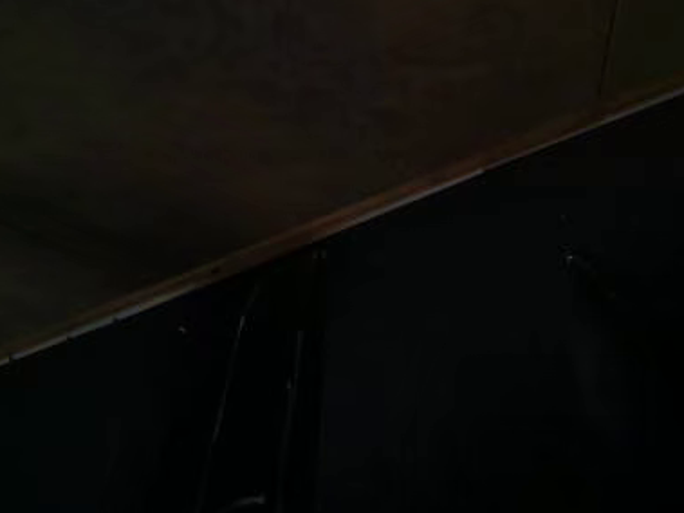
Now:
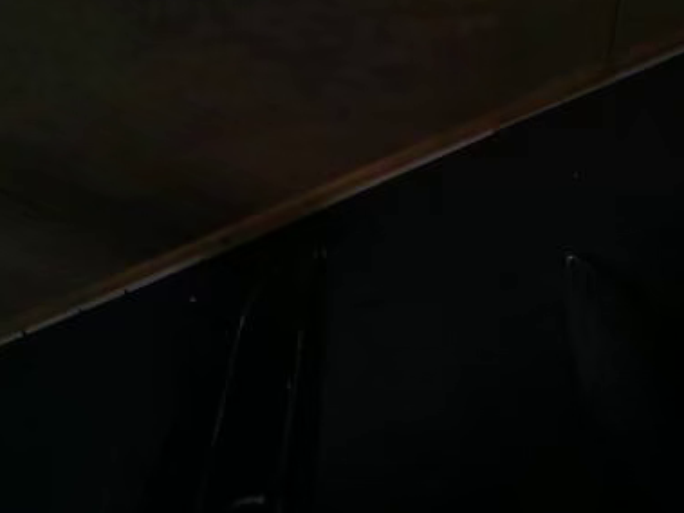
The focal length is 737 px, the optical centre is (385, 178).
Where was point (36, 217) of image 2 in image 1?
[33, 248]
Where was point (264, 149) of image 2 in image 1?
[259, 185]
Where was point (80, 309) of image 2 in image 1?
[69, 335]
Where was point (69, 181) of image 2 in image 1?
[67, 214]
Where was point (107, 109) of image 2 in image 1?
[108, 147]
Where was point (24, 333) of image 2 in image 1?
[12, 358]
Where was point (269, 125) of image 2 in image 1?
[266, 164]
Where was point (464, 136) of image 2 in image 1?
[455, 174]
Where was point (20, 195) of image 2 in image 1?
[18, 227]
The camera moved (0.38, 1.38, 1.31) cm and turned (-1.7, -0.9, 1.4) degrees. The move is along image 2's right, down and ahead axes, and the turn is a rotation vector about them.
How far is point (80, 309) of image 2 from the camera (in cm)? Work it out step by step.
Same point in image 1: (69, 335)
Lens distortion: small
Without the rotation = (69, 335) rotated by (1.7, 0.9, -1.4) degrees = (88, 319)
Shift in y = 319 − 309 = 10 px
Pixels from centre = 319 − 178 = 141 px
Depth = (focal length × move down − pixels from centre × move ahead) / shift = (737 × 1.38 − 141 × 1.31) / 10 = (1017.06 − 184.71) / 10 = 832.35 / 10 = 83.2 cm
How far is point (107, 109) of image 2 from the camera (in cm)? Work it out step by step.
Same point in image 1: (108, 147)
Lens distortion: small
Without the rotation = (108, 147) rotated by (1.7, 0.9, -1.4) degrees = (120, 132)
Shift in y = 132 − 109 = 23 px
Pixels from centre = 132 − 178 = -46 px
Depth = (focal length × move down − pixels from centre × move ahead) / shift = (737 × 1.38 − (-46) × 1.31) / 23 = (1017.06 − (-60.26)) / 23 = 1077.32 / 23 = 46.8 cm
